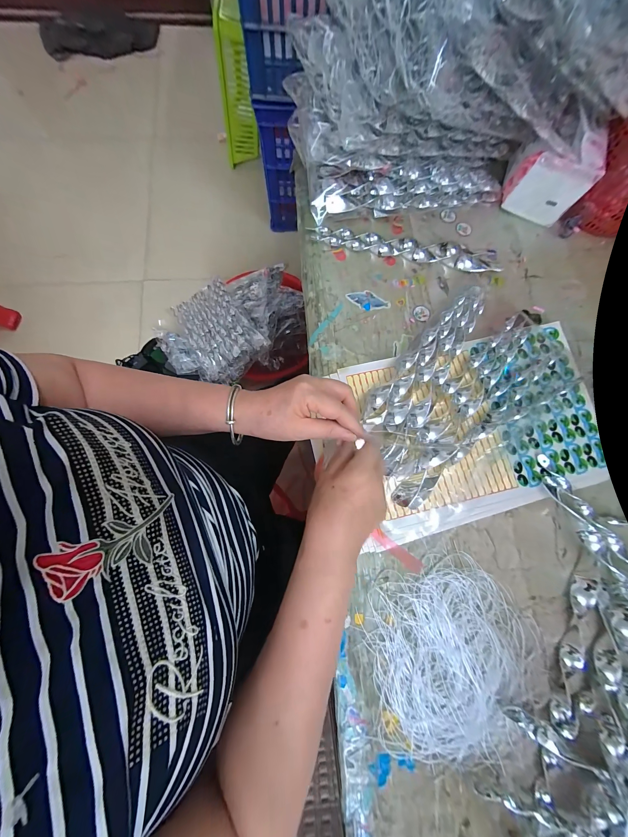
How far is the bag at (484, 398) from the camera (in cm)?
35.7
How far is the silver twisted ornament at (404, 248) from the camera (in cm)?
40.6
